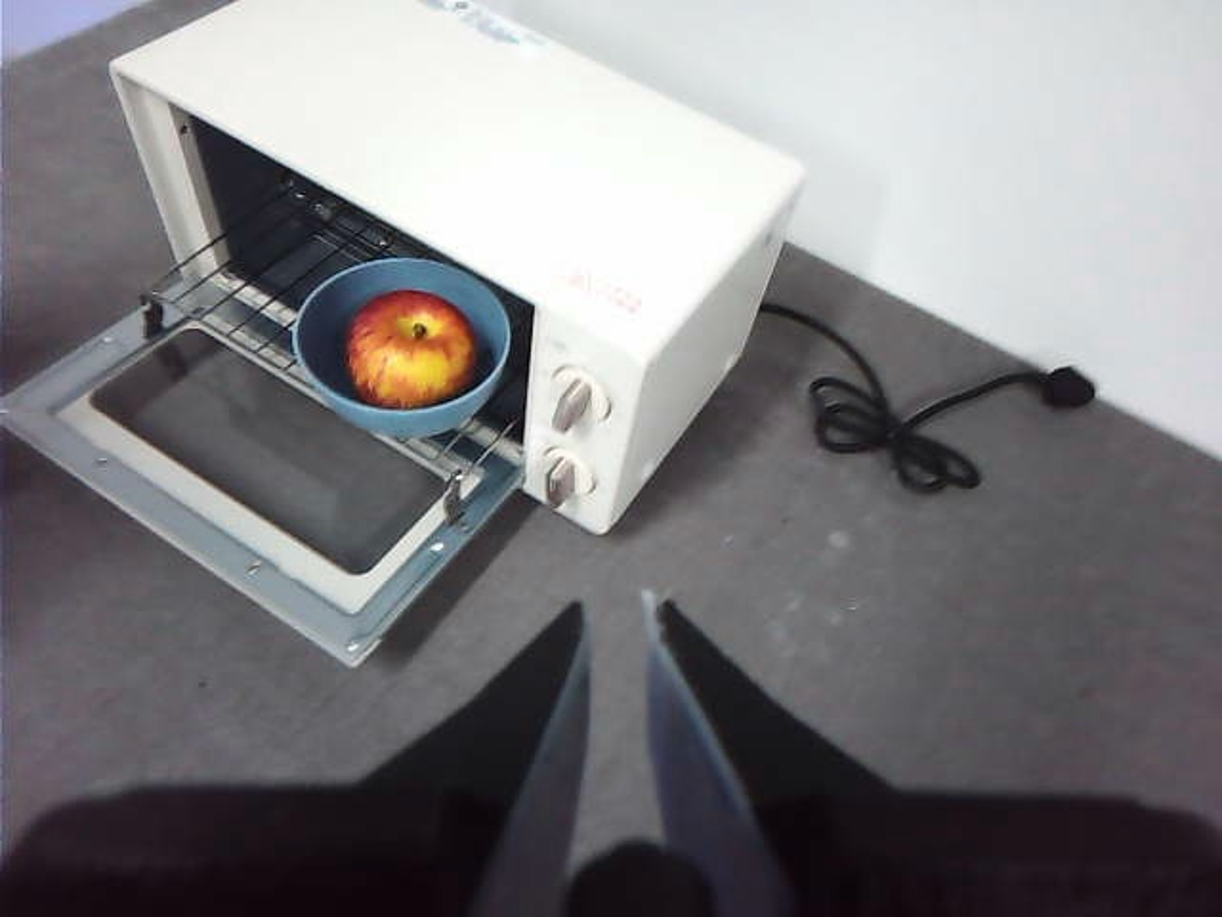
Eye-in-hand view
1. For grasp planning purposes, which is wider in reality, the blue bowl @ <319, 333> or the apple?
the blue bowl
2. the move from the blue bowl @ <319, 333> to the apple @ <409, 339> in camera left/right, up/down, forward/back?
right by 2.2 in, down by 0.2 in, back by 0.8 in
